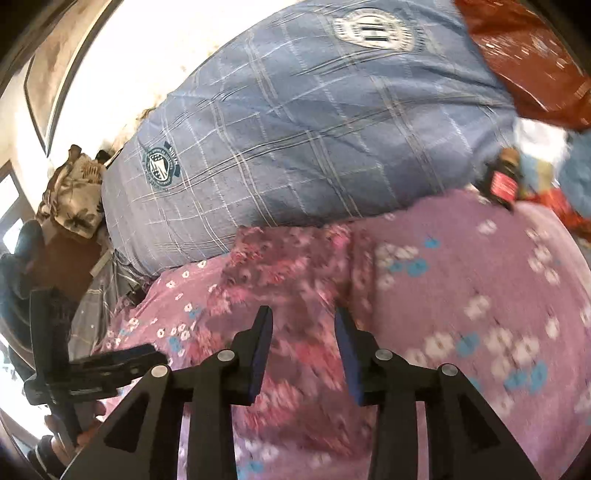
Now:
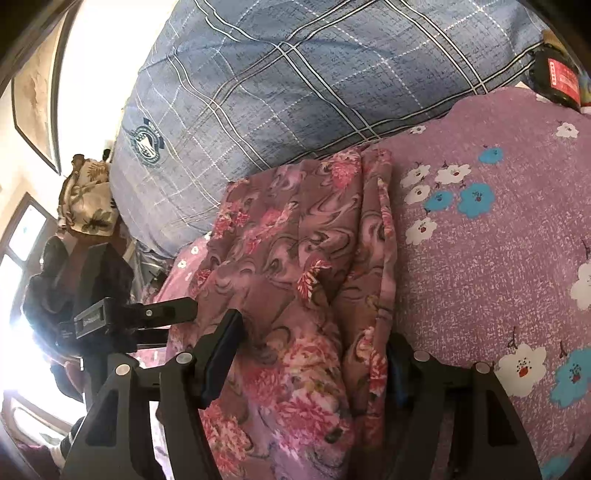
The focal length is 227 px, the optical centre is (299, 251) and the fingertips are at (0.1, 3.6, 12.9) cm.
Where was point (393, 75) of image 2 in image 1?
[382, 177]
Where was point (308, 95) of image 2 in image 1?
[322, 178]
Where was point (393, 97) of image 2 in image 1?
[378, 191]
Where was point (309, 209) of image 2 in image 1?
[321, 265]
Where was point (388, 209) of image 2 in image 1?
[369, 268]
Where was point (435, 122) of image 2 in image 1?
[402, 213]
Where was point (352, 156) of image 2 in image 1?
[346, 231]
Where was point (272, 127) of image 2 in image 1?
[285, 192]
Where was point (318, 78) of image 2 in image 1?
[331, 167]
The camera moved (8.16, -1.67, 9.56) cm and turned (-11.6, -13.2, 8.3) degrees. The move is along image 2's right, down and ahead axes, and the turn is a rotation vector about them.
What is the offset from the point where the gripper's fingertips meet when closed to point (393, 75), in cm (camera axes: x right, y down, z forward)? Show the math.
Same point in image 1: (382, 177)
Lens distortion: too large to triangulate
Estimated depth: about 18.2 cm
Right of the camera: about 10.6 cm
Down from the camera: about -20.0 cm
Offset = (right, down, depth) - fingertips = (10.6, -20.0, 18.2) - (0.1, 3.6, 12.9) = (10.5, -23.6, 5.3) cm
Would the fingertips close on that exact spot? no
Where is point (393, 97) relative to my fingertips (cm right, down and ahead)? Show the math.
Same point in image 1: (378, 191)
Lens distortion: too large to triangulate
Estimated depth: about 20.1 cm
Right of the camera: about 10.8 cm
Down from the camera: about -17.9 cm
Offset = (right, down, depth) - fingertips = (10.8, -17.9, 20.1) - (0.1, 3.6, 12.9) = (10.7, -21.5, 7.2) cm
Would the fingertips close on that exact spot? no
